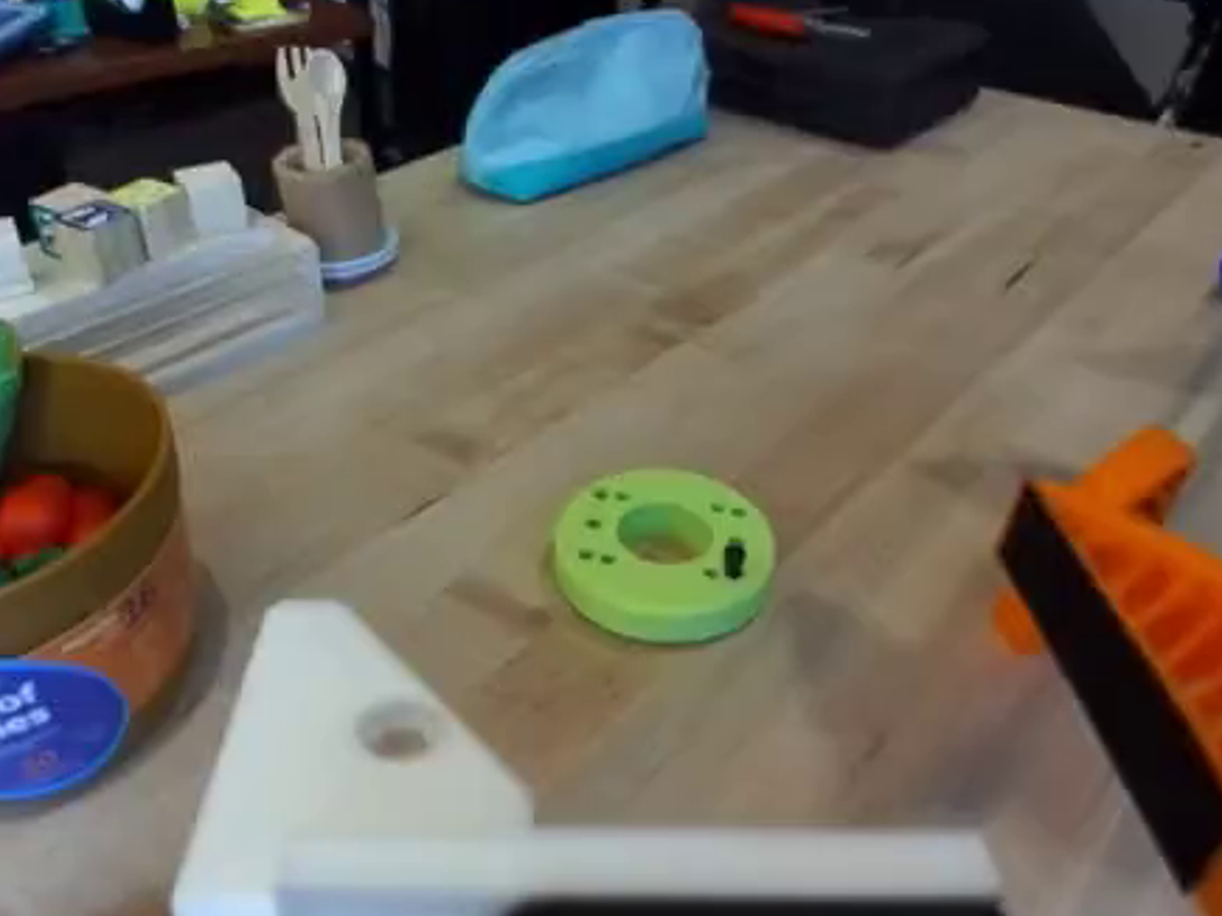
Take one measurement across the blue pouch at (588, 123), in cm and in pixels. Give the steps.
Real size ≈ 9.8 cm
Edge pixels: (557, 36), (606, 173)
Size in pixels = √((606 - 557)² + (173 - 36)²) = 145 px
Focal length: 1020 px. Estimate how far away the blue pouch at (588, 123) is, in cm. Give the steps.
Distance = focal length · real size / size in pixels = 1020 · 9.8 / 145 = 68.9 cm
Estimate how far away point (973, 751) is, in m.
0.35
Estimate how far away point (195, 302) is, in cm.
53.7
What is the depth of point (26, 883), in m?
0.31
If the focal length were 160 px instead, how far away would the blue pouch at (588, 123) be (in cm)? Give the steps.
Distance = focal length · real size / size in pixels = 160 · 9.8 / 145 = 10.8 cm
